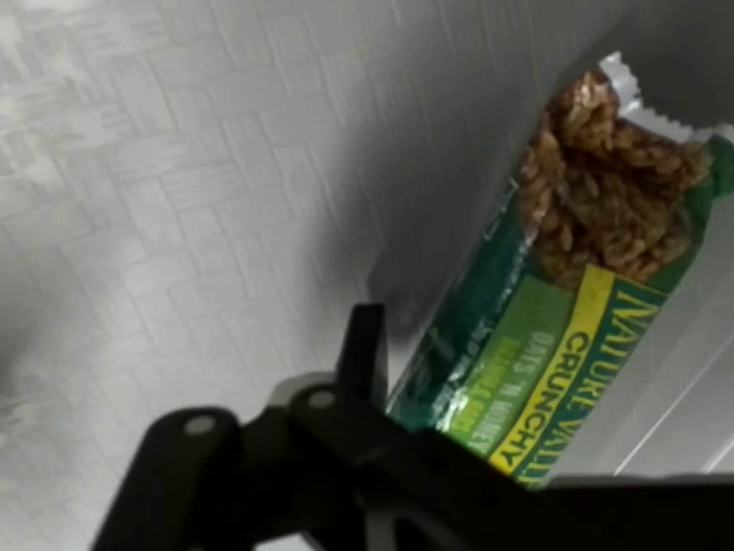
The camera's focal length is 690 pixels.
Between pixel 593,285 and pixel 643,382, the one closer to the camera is pixel 593,285.
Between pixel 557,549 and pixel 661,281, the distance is 83 mm.
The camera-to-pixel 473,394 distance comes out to 147 mm.
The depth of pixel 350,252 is 157 mm.
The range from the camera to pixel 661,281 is 139 mm.
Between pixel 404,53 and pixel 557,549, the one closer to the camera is pixel 557,549.
